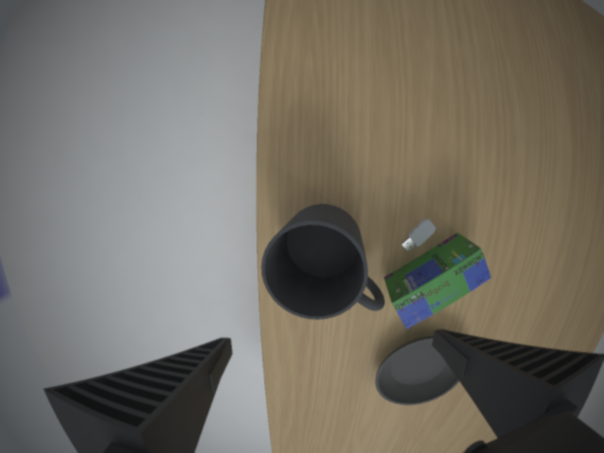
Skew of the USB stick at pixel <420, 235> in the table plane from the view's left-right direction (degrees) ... 45
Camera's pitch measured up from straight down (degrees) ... 16
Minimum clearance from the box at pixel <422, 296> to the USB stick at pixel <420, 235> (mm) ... 13
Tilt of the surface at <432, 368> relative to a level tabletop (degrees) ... 0
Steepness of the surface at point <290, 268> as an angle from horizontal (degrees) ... 90
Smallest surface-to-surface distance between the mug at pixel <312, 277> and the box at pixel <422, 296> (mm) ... 5
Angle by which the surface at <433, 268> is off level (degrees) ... 90
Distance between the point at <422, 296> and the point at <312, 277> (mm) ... 122
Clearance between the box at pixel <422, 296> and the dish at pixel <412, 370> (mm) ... 52
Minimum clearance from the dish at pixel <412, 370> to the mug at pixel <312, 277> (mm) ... 88
